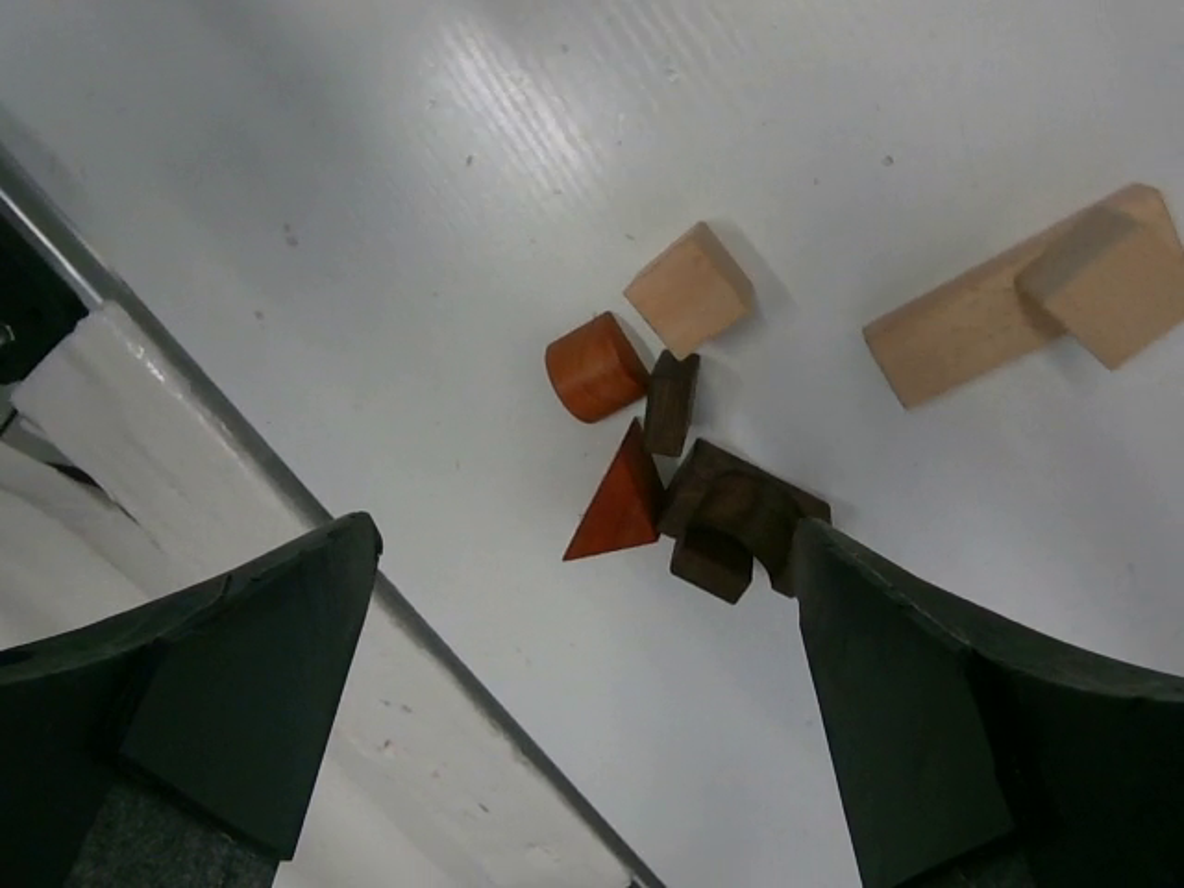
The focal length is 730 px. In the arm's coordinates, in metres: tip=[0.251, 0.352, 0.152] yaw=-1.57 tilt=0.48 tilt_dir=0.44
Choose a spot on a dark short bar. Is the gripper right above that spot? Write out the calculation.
Dark short bar: pixel (670, 400)
Spot straight below the gripper: (663, 361)
Error right in the image ≈ 0.003 m
Error up in the image ≈ -0.014 m
Image right, in the arm's axes = (cos(yaw), sin(yaw)) = (cos(-1.57), sin(-1.57)) = (0.001, -1.000)
Image up, in the arm's axes = (-sin(yaw), cos(yaw)) = (1.000, 0.001)
Move = error right × image right + error up × image up = 0.003 × (0.001, -1.000) + (-0.014) × (1.000, 0.001) = (-0.014, -0.003) m
Goal = tip + move = (0.251, 0.352) + (-0.014, -0.003) = (0.237, 0.349) m
Distance to move = √((-0.014)² + (-0.003)²) = 0.014 m
Lined up (within 0.02 m)? 0.014 < 0.02, so yes
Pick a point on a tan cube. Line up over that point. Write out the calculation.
Tan cube: pixel (689, 285)
Spot straight below the gripper: (663, 361)
Error right in the image ≈ 0.007 m
Error up in the image ≈ 0.026 m
Image right, in the arm's axes = (cos(yaw), sin(yaw)) = (cos(-1.57), sin(-1.57)) = (0.001, -1.000)
Image up, in the arm's axes = (-sin(yaw), cos(yaw)) = (1.000, 0.001)
Move = error right × image right + error up × image up = 0.007 × (0.001, -1.000) + 0.026 × (1.000, 0.001) = (0.026, -0.007) m
Goal = tip + move = (0.251, 0.352) + (0.026, -0.007) = (0.277, 0.345) m
Distance to move = √(0.026² + (-0.007)²) = 0.027 m
Lined up before moving (within 0.02 m)? 0.027 ≥ 0.02, so no
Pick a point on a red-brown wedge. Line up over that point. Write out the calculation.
Red-brown wedge: pixel (615, 496)
Spot straight below the gripper: (663, 361)
Error right in the image ≈ -0.017 m
Error up in the image ≈ -0.055 m
Image right, in the arm's axes = (cos(yaw), sin(yaw)) = (cos(-1.57), sin(-1.57)) = (0.001, -1.000)
Image up, in the arm's axes = (-sin(yaw), cos(yaw)) = (1.000, 0.001)
Move = error right × image right + error up × image up = -0.017 × (0.001, -1.000) + (-0.055) × (1.000, 0.001) = (-0.055, 0.017) m
Goal = tip + move = (0.251, 0.352) + (-0.055, 0.017) = (0.196, 0.369) m
Distance to move = √((-0.055)² + 0.017²) = 0.058 m
Lined up before moving (within 0.02 m)? 0.058 ≥ 0.02, so no
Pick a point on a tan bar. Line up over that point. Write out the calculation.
Tan bar: pixel (944, 333)
Spot straight below the gripper: (663, 361)
Error right in the image ≈ 0.089 m
Error up in the image ≈ 0.011 m
Image right, in the arm's axes = (cos(yaw), sin(yaw)) = (cos(-1.57), sin(-1.57)) = (0.001, -1.000)
Image up, in the arm's axes = (-sin(yaw), cos(yaw)) = (1.000, 0.001)
Move = error right × image right + error up × image up = 0.089 × (0.001, -1.000) + 0.011 × (1.000, 0.001) = (0.011, -0.089) m
Goal = tip + move = (0.251, 0.352) + (0.011, -0.089) = (0.262, 0.263) m
Distance to move = √(0.011² + (-0.089)²) = 0.090 m
Lined up before moving (within 0.02 m)? 0.090 ≥ 0.02, so no
